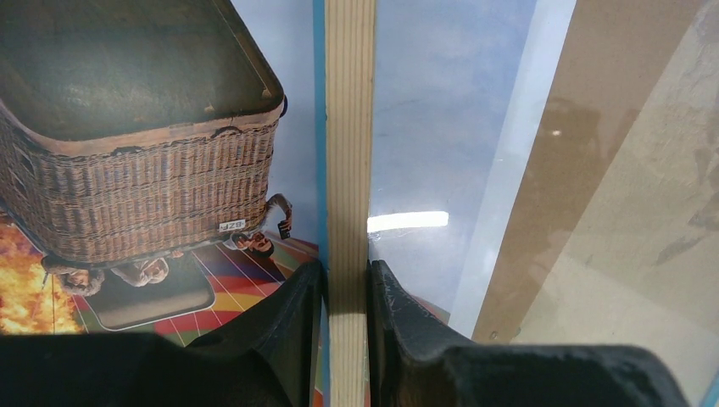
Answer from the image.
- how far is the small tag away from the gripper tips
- 0.047 metres.
